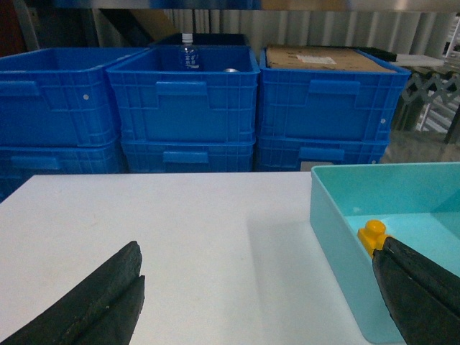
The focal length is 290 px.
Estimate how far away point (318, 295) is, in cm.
37.4
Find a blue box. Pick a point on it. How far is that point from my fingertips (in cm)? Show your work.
Where the fingertips would meet: pixel (264, 247), depth ≈ 10.0 cm
Blue box: pixel (167, 103), depth ≈ 61.3 cm
Ahead = object depth - fingertip depth = 61.3 - 10.0 = 51.3 cm
Right of the fingertips ≈ -16.1 cm
Down from the fingertips ≈ -18.9 cm
Straight-line distance = √(ahead² + right² + down²) = √(51.3² + (-16.1)² + (-18.9)²) = 57.0 cm
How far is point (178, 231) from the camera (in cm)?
48.4
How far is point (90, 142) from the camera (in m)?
0.617
